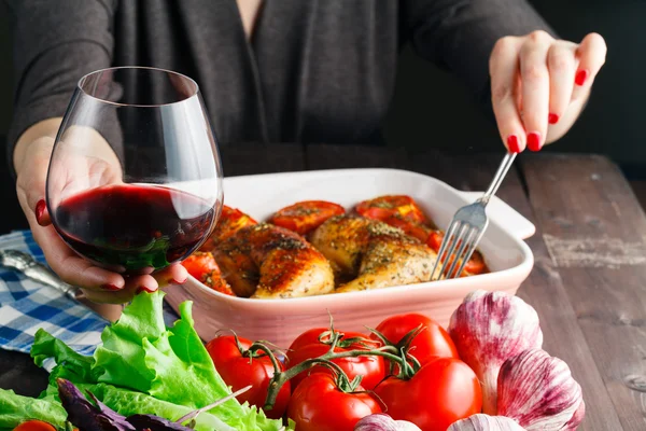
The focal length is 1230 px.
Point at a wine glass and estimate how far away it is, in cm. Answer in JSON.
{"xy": [135, 170], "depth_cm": 72.6}
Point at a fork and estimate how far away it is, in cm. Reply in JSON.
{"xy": [467, 227], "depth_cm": 95.6}
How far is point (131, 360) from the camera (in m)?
0.694
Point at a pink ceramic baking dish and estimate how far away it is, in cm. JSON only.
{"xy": [364, 302], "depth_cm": 83.7}
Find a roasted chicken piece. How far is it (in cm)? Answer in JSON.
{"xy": [371, 253], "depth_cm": 93.9}
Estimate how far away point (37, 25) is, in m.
1.116
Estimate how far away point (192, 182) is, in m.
0.720
